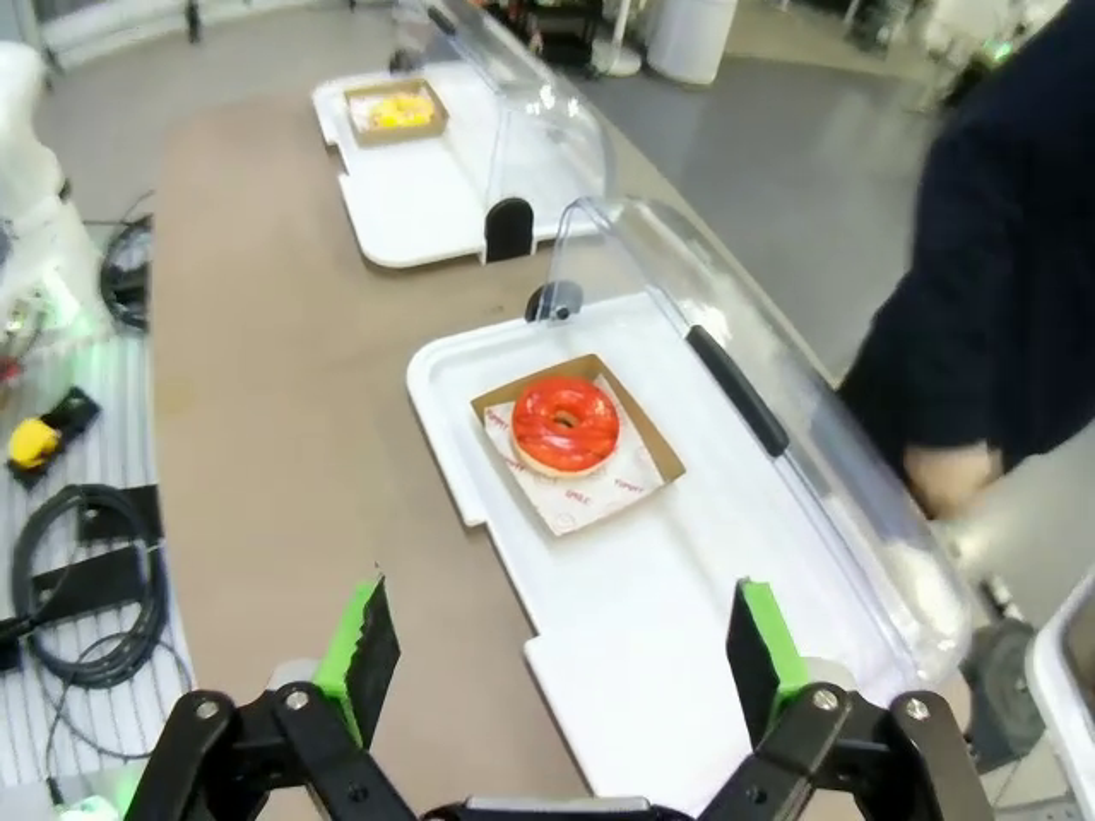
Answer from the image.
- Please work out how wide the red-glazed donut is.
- approx. 88 mm
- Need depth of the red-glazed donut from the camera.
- approx. 521 mm
